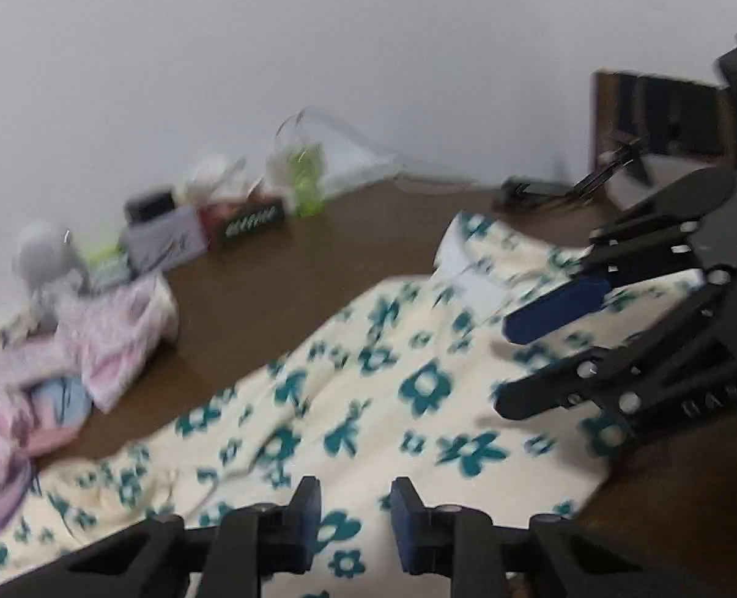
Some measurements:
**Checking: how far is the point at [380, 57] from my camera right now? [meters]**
0.738m

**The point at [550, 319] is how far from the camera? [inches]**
8.0in

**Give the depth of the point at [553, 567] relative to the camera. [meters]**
0.067m

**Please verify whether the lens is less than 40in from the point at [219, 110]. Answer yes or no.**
yes

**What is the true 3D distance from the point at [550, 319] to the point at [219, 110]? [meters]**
0.584m

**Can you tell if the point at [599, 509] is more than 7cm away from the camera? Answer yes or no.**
yes

